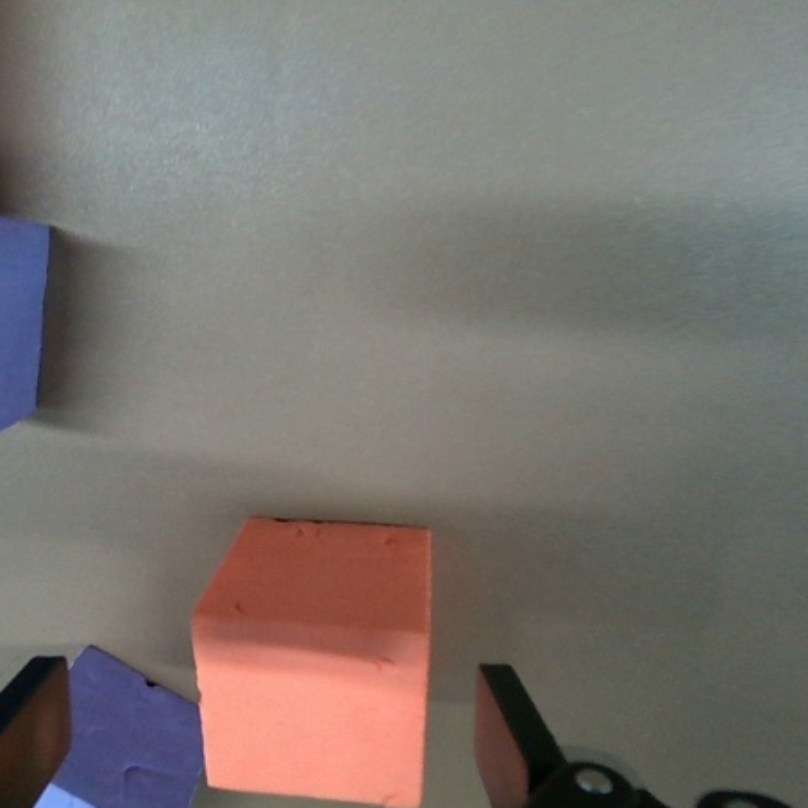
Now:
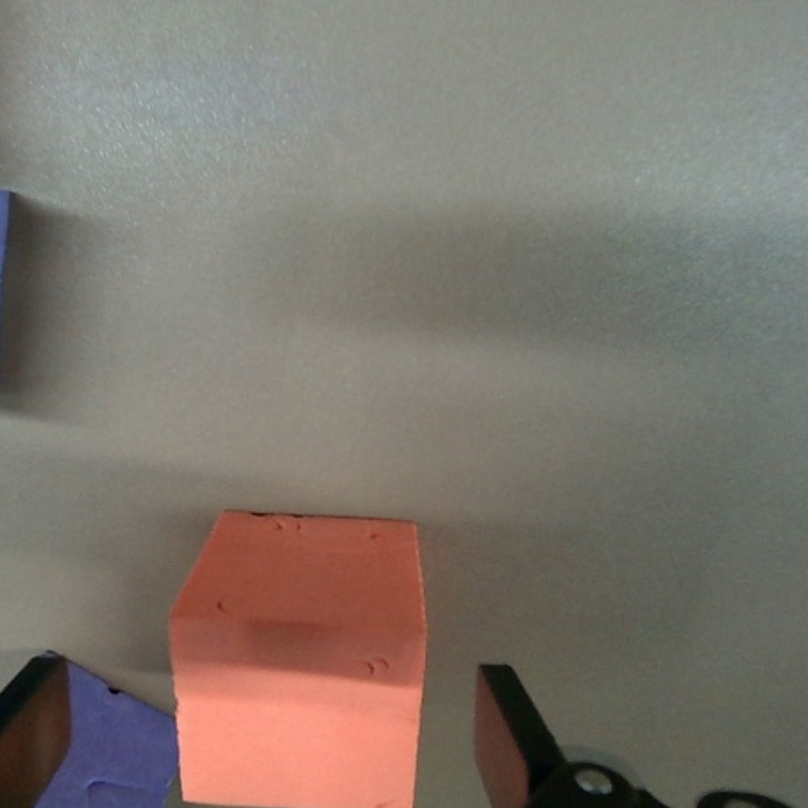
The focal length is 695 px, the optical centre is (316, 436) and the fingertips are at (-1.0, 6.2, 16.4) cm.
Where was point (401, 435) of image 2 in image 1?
[414, 444]
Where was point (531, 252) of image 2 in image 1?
[545, 247]
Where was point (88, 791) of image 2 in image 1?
[124, 775]
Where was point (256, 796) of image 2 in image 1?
[273, 783]
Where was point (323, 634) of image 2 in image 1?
[333, 635]
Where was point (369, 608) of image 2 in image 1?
[376, 611]
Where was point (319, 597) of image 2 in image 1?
[330, 600]
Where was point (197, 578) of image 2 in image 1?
[219, 581]
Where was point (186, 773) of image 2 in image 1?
[210, 761]
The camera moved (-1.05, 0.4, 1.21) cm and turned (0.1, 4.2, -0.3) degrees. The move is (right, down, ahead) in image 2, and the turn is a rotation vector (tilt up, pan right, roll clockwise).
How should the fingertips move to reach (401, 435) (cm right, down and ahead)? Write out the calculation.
Same point in image 1: (414, 444)
Lens distortion: small
Corrected for the turn = (414, 444) rotated by (-0.1, -4.2, 0.3) degrees = (362, 446)
Parallax in x = 362 - 401 = -39 px
Pixels from centre = 362 - 316 = 46 px
Depth = (focal length × move right - pixels from centre × move ahead) / parallax = (695 × (-1.05) - 46 × 1.21) / (-39) = (-729.75 - 55.66) / (-39) = -785.41 / (-39) = 20.1 cm
Right of the camera = (x - centre x) × depth / focal length = (401 - 316) × 20.1 / 695 = 2.5 cm
Down from the camera = (y - centre y) × depth / focal length = (435 - 436) × 20.1 / 695 = 0.0 cm
From the fingertips = (right, down, depth) - fingertips = (2.5, 0.0, 20.1) - (-1.0, 6.2, 16.4) = (3.5, -6.2, 3.7) cm
Between the fingers? no
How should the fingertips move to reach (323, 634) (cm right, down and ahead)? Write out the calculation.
Same point in image 1: (333, 635)
Lens distortion: small
Corrected for the turn = (333, 635) rotated by (-0.1, -4.2, 0.3) degrees = (281, 636)
Parallax in x = 281 - 323 = -42 px
Pixels from centre = 281 - 316 = -35 px
Depth = (focal length × move right - pixels from centre × move ahead) / parallax = (695 × (-1.05) - (-35) × 1.21) / (-42) = (-729.75 - (-42.35)) / (-42) = -687.4 / (-42) = 16.4 cm
Right of the camera = (x - centre x) × depth / focal length = (323 - 316) × 16.4 / 695 = 0.2 cm
Down from the camera = (y - centre y) × depth / focal length = (634 - 436) × 16.4 / 695 = 4.7 cm
From the fingertips = (right, down, depth) - fingertips = (0.2, 4.7, 16.4) - (-1.0, 6.2, 16.4) = (1.2, -1.5, 0.0) cm
Between the fingers? maybe
